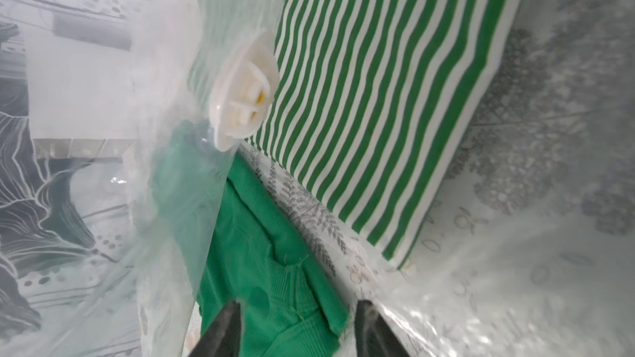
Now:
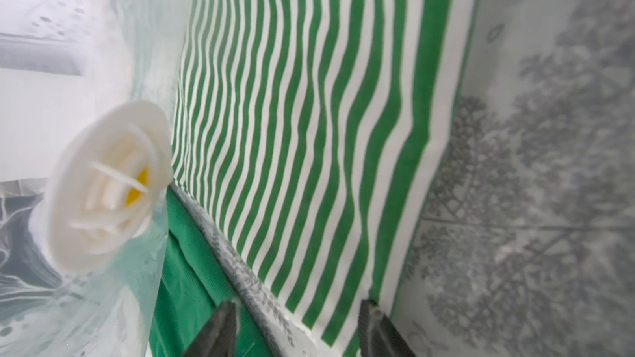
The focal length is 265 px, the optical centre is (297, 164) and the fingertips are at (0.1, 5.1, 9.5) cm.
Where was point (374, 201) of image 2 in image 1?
[431, 123]
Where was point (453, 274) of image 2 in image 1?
[496, 163]
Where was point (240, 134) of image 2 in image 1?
[310, 85]
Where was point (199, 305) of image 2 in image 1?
[251, 236]
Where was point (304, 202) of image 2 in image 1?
[366, 135]
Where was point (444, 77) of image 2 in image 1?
[504, 17]
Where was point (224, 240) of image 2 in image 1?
[282, 177]
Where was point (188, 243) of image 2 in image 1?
[246, 183]
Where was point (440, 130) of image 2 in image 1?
[495, 57]
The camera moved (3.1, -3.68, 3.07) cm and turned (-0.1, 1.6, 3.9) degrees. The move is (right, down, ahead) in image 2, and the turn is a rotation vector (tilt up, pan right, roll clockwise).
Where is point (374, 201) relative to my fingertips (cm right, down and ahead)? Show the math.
Match in image 1: (431, 123)
Lens distortion: small
Corrected for the turn = (431, 123) rotated by (0.1, -1.6, -3.9) degrees = (419, 114)
Shift in y = 114 - 201 = -87 px
Pixels from centre = 114 - 164 = -50 px
Depth = (focal length * move down - pixels from centre * move ahead) / shift = (265 * (-3.68) - (-50) * 3.07) / (-87) = (-975.2 - (-153.5)) / (-87) = -821.7 / (-87) = 9.4 cm
Right of the camera = (x - centre x) * depth / focal length = (374 - 297) * 9.4 / 265 = 2.7 cm
Down from the camera = (y - centre y) * depth / focal length = (201 - 164) * 9.4 / 265 = 1.3 cm
From the fingertips = (right, down, depth) - fingertips = (2.7, 1.3, 9.4) - (0.1, 5.1, 9.5) = (2.6, -3.8, -0.1) cm
Would closing now pinch that exact spot? no
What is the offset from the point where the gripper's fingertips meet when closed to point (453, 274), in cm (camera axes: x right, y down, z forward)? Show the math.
Match in image 1: (496, 163)
Lens distortion: small
Corrected for the turn = (496, 163) rotated by (0.1, -1.6, -3.9) degrees = (484, 150)
Shift in y = 150 - 274 = -124 px
Pixels from centre = 150 - 164 = -14 px
Depth = (focal length * move down - pixels from centre * move ahead) / shift = (265 * (-3.68) - (-14) * 3.07) / (-124) = (-975.2 - (-42.98)) / (-124) = -932.22 / (-124) = 7.5 cm
Right of the camera: about 4.4 cm
Down from the camera: about 2.9 cm
From the fingertips = (right, down, depth) - fingertips = (4.4, 2.9, 7.5) - (0.1, 5.1, 9.5) = (4.3, -2.2, -2.0) cm
Would closing now pinch that exact spot? no
